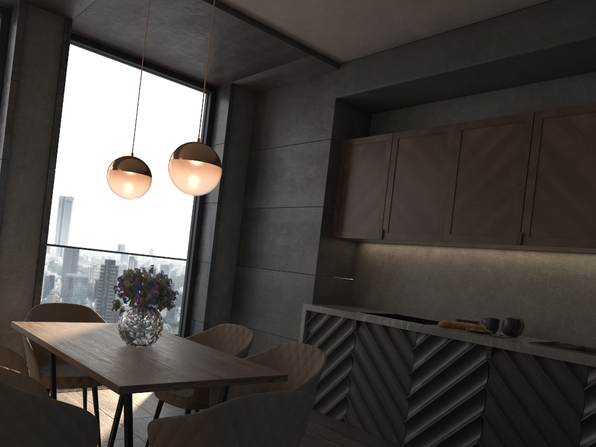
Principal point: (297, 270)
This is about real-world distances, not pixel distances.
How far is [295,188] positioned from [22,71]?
2363mm

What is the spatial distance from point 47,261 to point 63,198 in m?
0.56

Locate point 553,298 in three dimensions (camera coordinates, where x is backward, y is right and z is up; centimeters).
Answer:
(-346, 172, -19)

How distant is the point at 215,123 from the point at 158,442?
13.5 ft

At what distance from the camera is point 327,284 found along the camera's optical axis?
4.58m

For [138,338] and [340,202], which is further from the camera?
[340,202]

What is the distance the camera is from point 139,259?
4.93 metres

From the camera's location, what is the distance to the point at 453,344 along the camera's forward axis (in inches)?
132

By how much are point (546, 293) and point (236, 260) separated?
2990 mm

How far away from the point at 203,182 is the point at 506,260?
245 cm

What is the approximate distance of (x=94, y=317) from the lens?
3.49 meters

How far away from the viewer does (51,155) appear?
4.06 meters

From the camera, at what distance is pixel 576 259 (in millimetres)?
3374

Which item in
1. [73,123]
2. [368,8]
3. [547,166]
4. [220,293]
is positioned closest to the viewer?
[547,166]

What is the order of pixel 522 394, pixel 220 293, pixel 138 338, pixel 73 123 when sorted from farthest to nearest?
pixel 220 293, pixel 73 123, pixel 522 394, pixel 138 338

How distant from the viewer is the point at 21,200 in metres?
3.97

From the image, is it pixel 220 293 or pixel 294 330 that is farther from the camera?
pixel 220 293

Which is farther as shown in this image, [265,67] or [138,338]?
[265,67]

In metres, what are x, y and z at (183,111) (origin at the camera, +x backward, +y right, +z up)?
(-5.12, -1.14, 1.58)

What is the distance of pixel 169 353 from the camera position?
2.46 metres

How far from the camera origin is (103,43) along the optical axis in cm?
451

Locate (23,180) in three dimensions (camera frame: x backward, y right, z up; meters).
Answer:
(-3.97, -2.12, 0.69)

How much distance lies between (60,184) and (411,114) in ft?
10.1
